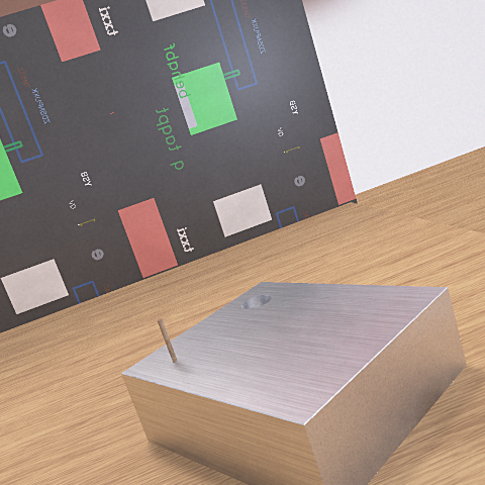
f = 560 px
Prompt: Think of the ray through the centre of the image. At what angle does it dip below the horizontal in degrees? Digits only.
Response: 14

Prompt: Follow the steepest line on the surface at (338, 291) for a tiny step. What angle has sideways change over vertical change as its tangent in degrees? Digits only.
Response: 90

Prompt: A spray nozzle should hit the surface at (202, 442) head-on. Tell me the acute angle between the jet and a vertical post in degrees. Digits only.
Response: 90

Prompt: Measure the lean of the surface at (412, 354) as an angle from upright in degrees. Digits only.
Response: 0

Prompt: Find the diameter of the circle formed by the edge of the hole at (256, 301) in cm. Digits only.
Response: 2.7

